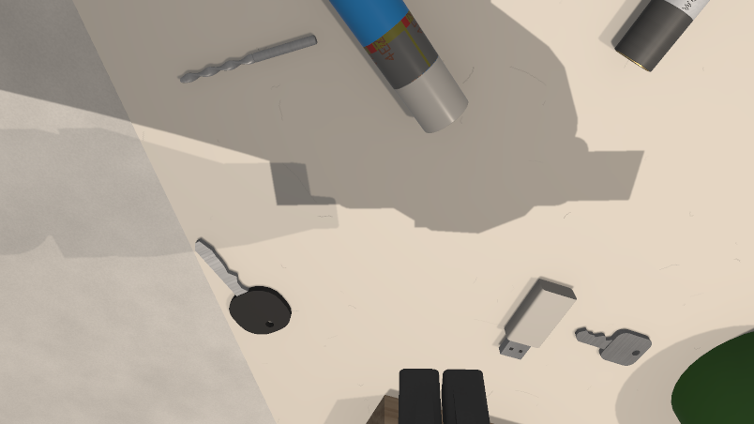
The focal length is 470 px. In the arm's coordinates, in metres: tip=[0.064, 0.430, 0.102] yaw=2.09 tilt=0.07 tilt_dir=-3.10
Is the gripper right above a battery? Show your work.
Battery: pixel (405, 59)
Where the gripper would land: (423, 231)
Gap right in the picture ≈ -0.008 m
Gap up in the picture ≈ 0.076 m
Picture right, in the arm's axes = (cos(yaw), sin(yaw)) = (cos(2.09), sin(2.09)) = (-0.496, 0.868)
Picture up, in the arm's axes = (-sin(yaw), cos(yaw)) = (-0.868, -0.496)
Move = gap right · picture right + gap up · picture up = -0.008 · (-0.496, 0.868) + 0.076 · (-0.868, -0.496) = (-0.062, -0.045) m
New position = tip + move = (0.064, 0.430) + (-0.062, -0.045) = (0.002, 0.385) m
Length of the move = √((-0.062)² + (-0.045)²) = 0.077 m
Lined up (within 0.02 m)? 0.077 ≥ 0.02, so no
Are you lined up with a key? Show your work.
Key: pixel (247, 300)
Where the gripper would land: (423, 231)
Gap right in the picture ≈ -0.082 m
Gap up in the picture ≈ -0.036 m
Picture right, in the arm's axes = (cos(yaw), sin(yaw)) = (cos(2.09), sin(2.09)) = (-0.496, 0.868)
Picture up, in the arm's axes = (-sin(yaw), cos(yaw)) = (-0.868, -0.496)
Move = gap right · picture right + gap up · picture up = -0.082 · (-0.496, 0.868) + (-0.036) · (-0.868, -0.496) = (0.072, -0.053) m
New position = tip + move = (0.064, 0.430) + (0.072, -0.053) = (0.136, 0.377) m
Length of the move = √(0.072² + (-0.053)²) = 0.089 m
Lined up (within 0.02 m)? 0.089 ≥ 0.02, so no
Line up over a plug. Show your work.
Plug: pixel (536, 318)
Where the gripper would land: (423, 231)
Gap right in the picture ≈ 0.054 m
Gap up in the picture ≈ -0.045 m
Picture right, in the arm's axes = (cos(yaw), sin(yaw)) = (cos(2.09), sin(2.09)) = (-0.496, 0.868)
Picture up, in the arm's axes = (-sin(yaw), cos(yaw)) = (-0.868, -0.496)
Move = gap right · picture right + gap up · picture up = 0.054 · (-0.496, 0.868) + (-0.045) · (-0.868, -0.496) = (0.012, 0.069) m
New position = tip + move = (0.064, 0.430) + (0.012, 0.069) = (0.076, 0.499) m
Length of the move = √(0.012² + 0.069²) = 0.070 m
Lined up before the move (within 0.02 m)? 0.070 ≥ 0.02, so no
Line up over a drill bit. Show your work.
Drill bit: pixel (253, 58)
Where the gripper would land: (423, 231)
Gap right in the picture ≈ -0.060 m
Gap up in the picture ≈ 0.073 m
Picture right, in the arm's axes = (cos(yaw), sin(yaw)) = (cos(2.09), sin(2.09)) = (-0.496, 0.868)
Picture up, in the arm's axes = (-sin(yaw), cos(yaw)) = (-0.868, -0.496)
Move = gap right · picture right + gap up · picture up = -0.060 · (-0.496, 0.868) + 0.073 · (-0.868, -0.496) = (-0.034, -0.088) m
New position = tip + move = (0.064, 0.430) + (-0.034, -0.088) = (0.030, 0.342) m
Length of the move = √((-0.034)² + (-0.088)²) = 0.094 m
Lined up before the move (within 0.02 m)? 0.094 ≥ 0.02, so no
